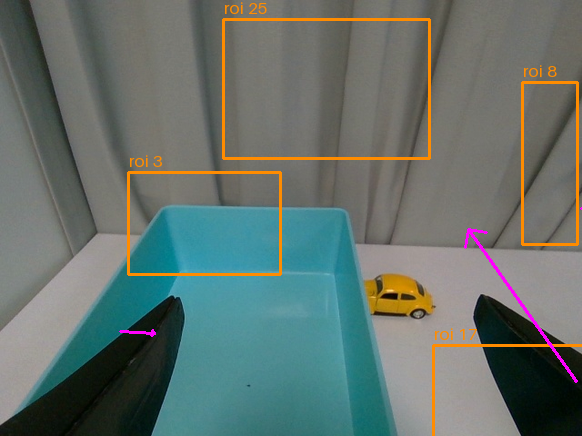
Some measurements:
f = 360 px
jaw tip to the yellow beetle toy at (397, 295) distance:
359 millimetres.
